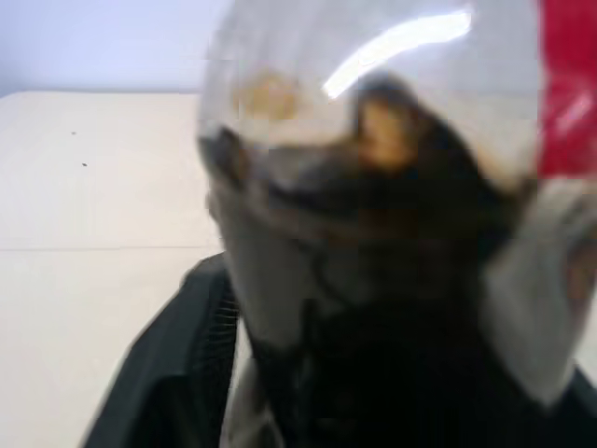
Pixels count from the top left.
the spot at pixel (186,310) camera depth (inches) = 2.8
lens-to-spot at pixel (222,286) distance (inches) = 2.7
the spot at pixel (191,315) camera distance (inches) = 2.7
depth to the spot at pixel (197,296) (inches) = 2.9
